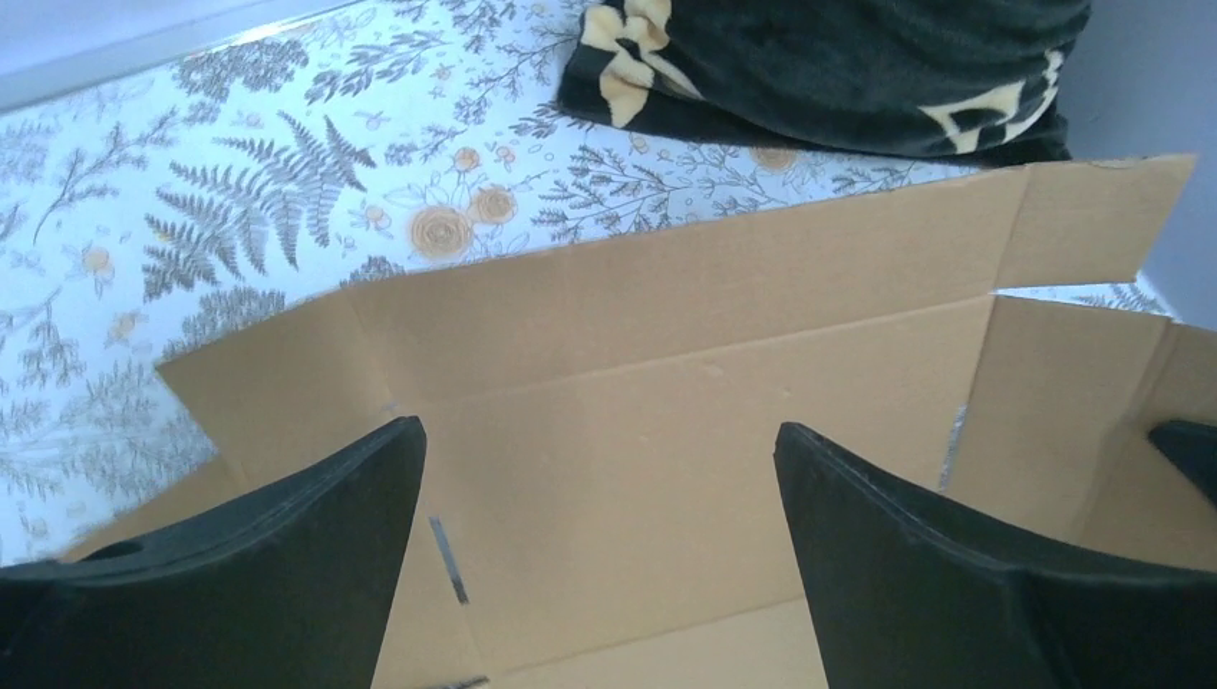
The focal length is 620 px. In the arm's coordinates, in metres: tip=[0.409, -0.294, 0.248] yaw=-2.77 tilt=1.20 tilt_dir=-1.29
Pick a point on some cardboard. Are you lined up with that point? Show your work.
Cardboard: pixel (602, 366)
Where the gripper would land if lowered vertically: (535, 484)
Offset right in the picture ≈ 0.019 m
Offset up in the picture ≈ 0.042 m
Picture right, in the arm's axes = (cos(yaw), sin(yaw)) = (cos(-2.77), sin(-2.77)) = (-0.932, -0.363)
Picture up, in the arm's axes = (-sin(yaw), cos(yaw)) = (0.363, -0.932)
Move = offset right × picture right + offset up × picture up = 0.019 × (-0.932, -0.363) + 0.042 × (0.363, -0.932) = (-0.002, -0.046) m
Goal = tip + move = (0.409, -0.294) + (-0.002, -0.046) = (0.407, -0.340) m
Distance to move = √((-0.002)² + (-0.046)²) = 0.046 m
Lined up (within 0.02 m)? 0.046 ≥ 0.02, so no
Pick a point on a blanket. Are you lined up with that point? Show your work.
Blanket: pixel (884, 78)
Where the gripper would land if lowered vertically: (535, 484)
Offset right in the picture ≈ 0.224 m
Offset up in the picture ≈ 0.279 m
Picture right, in the arm's axes = (cos(yaw), sin(yaw)) = (cos(-2.77), sin(-2.77)) = (-0.932, -0.363)
Picture up, in the arm's axes = (-sin(yaw), cos(yaw)) = (0.363, -0.932)
Move = offset right × picture right + offset up × picture up = 0.224 × (-0.932, -0.363) + 0.279 × (0.363, -0.932) = (-0.107, -0.341) m
Goal = tip + move = (0.409, -0.294) + (-0.107, -0.341) = (0.302, -0.635) m
Distance to move = √((-0.107)² + (-0.341)²) = 0.357 m
Lined up (within 0.02 m)? 0.357 ≥ 0.02, so no
